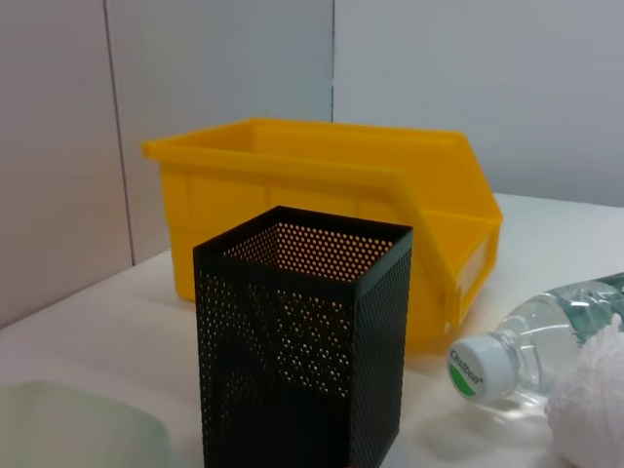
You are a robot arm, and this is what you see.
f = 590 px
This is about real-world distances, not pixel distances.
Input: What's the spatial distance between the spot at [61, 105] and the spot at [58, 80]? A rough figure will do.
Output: Estimated: 17mm.
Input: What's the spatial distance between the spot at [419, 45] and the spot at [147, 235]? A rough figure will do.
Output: Estimated: 453mm.
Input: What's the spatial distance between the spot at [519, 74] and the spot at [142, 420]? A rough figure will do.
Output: Estimated: 675mm.
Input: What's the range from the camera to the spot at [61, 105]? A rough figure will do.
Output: Close to 424mm.
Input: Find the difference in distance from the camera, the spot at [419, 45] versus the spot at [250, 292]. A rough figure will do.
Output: by 540mm
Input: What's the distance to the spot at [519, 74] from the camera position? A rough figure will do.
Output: About 751mm from the camera.
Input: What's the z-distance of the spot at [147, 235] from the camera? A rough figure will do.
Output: Close to 526mm.
